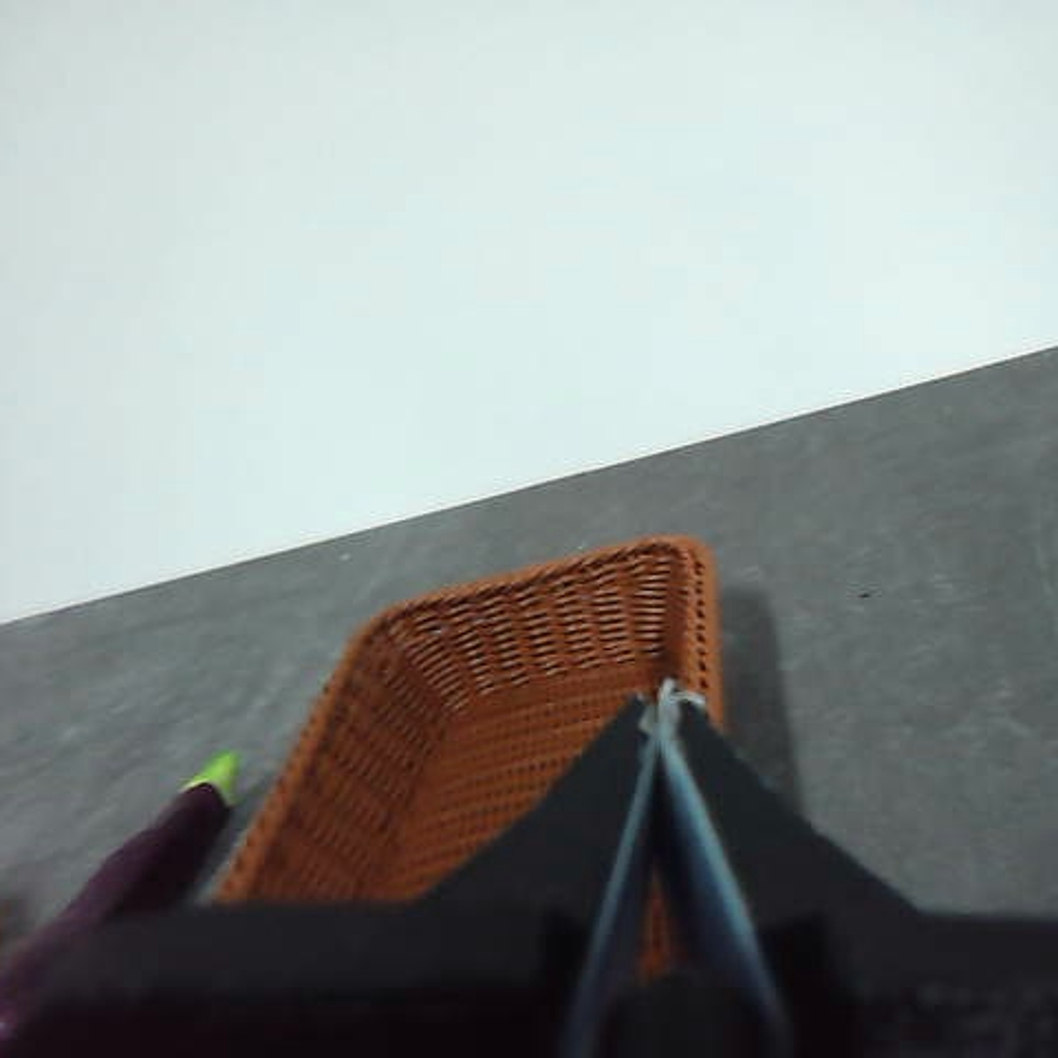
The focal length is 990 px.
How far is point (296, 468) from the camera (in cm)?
79.3
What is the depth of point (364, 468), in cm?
79.3
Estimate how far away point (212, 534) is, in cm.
82.0
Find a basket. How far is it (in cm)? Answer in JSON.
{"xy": [499, 715], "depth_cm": 50.8}
